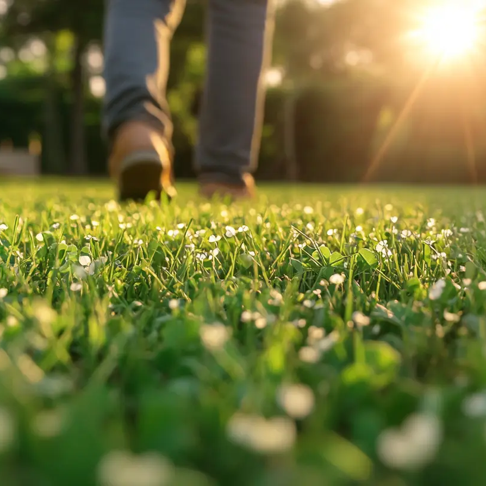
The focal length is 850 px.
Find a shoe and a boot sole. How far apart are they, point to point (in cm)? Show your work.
Shoe: pixel (140, 162), depth ~ 153.7 cm
Boot sole: pixel (142, 178), depth ~ 158.8 cm
Gap across the image ~ 2.6 cm
Depth gap = 158.8 - 153.7 = 5.1 cm
Straight-line distance = sqrt(gap across the image**2 + depth gap**2) = sqrt(2.6**2 + 5.1**2) = 5.7 cm
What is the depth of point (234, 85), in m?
1.802
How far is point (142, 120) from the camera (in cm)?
157.3
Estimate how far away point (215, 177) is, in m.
1.892
